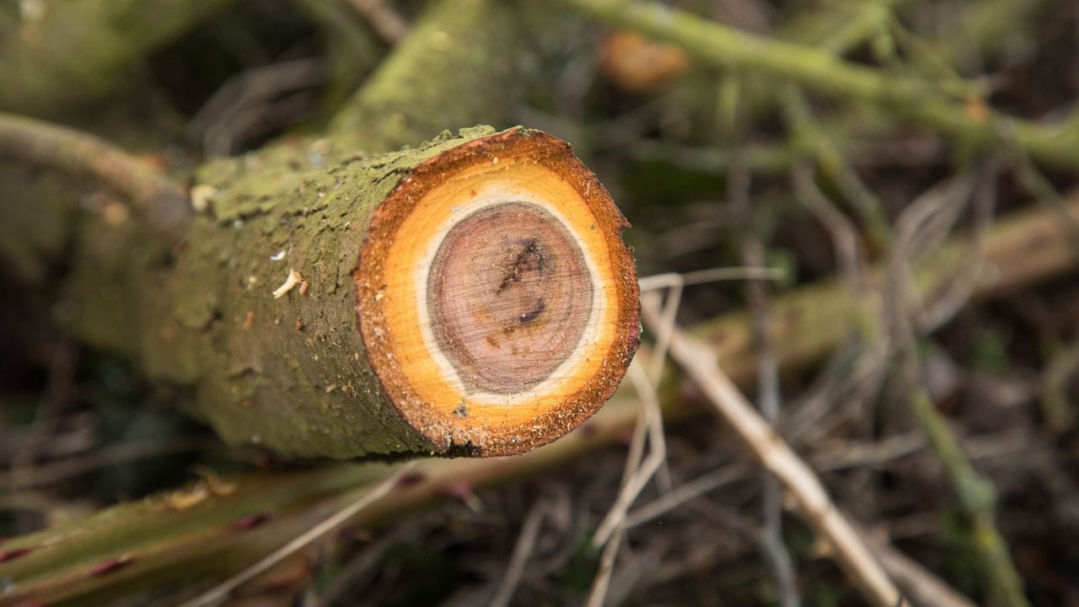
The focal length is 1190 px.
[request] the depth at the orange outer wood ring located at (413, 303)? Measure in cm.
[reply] 36.0 cm
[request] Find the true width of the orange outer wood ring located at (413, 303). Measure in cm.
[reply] 8.6 cm
